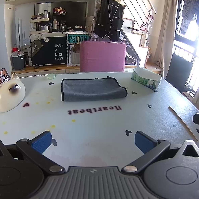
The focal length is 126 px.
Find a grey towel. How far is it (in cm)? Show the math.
Location: (92, 90)
Opposite edges: (61, 91), (124, 87)
Apparent span = √((124 - 61)² + (91 - 87)²) = 63 px
True span ≈ 29.3 cm
Depth = focal length × true span / apparent span = 126 × 29.3 / 63 = 58.6 cm
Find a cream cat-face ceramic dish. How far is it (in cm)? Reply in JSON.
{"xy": [7, 95], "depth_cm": 41.2}
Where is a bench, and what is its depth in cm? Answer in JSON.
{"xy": [93, 125], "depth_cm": 43.2}
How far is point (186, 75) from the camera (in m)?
1.36
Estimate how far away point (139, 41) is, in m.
2.04
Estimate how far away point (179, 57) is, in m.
1.39
